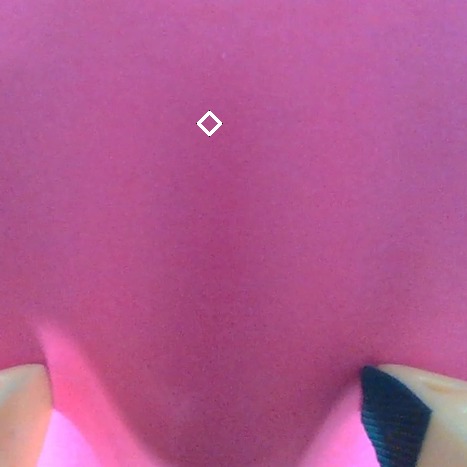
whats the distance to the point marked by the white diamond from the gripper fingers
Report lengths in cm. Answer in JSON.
{"value_cm": 5.6}

